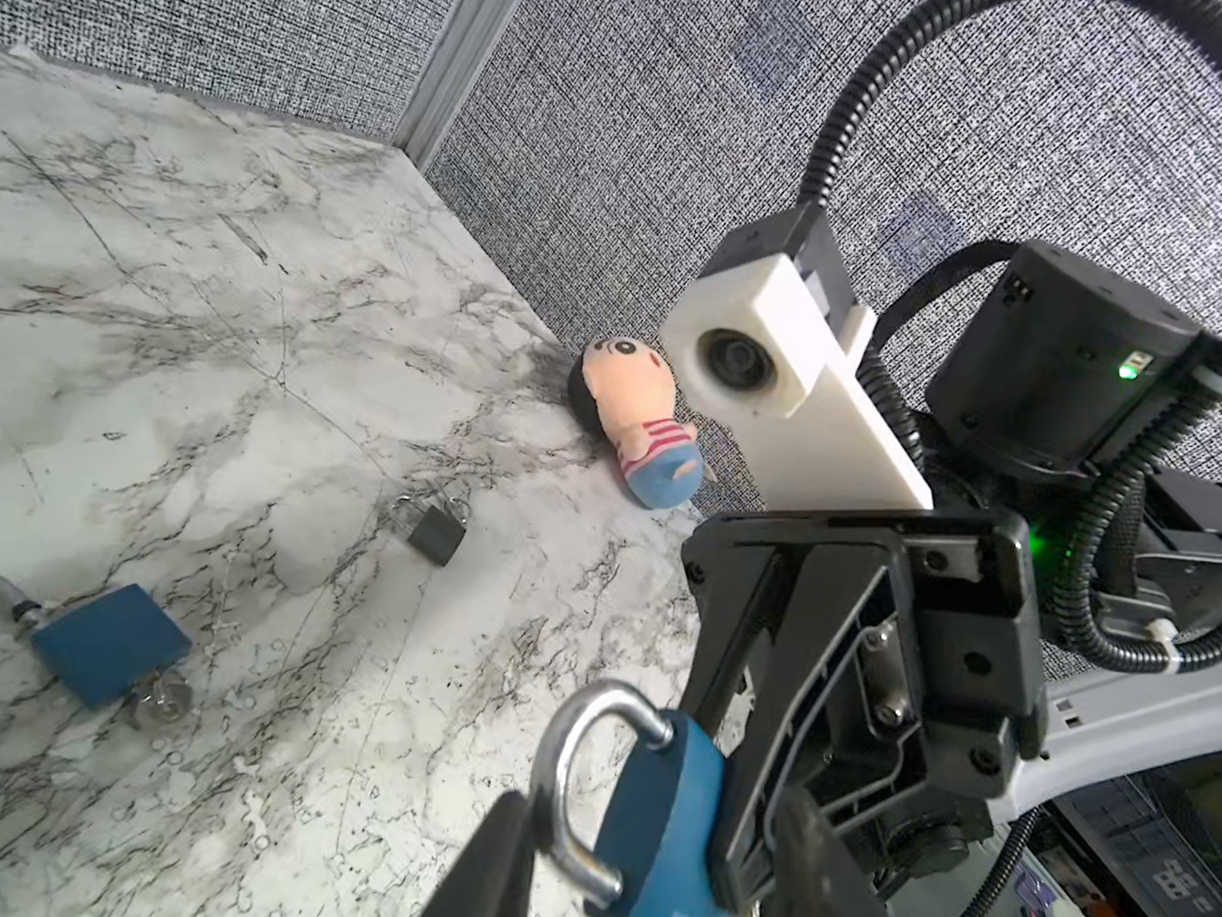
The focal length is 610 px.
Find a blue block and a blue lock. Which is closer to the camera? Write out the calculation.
Blue block: pixel (103, 646), depth ≈ 23.9 cm
Blue lock: pixel (639, 879), depth ≈ 10.7 cm
Compare the depths: 10.7 < 23.9
Closer: blue lock
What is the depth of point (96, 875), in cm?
21.0
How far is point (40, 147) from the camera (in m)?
0.368
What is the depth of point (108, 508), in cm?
28.0
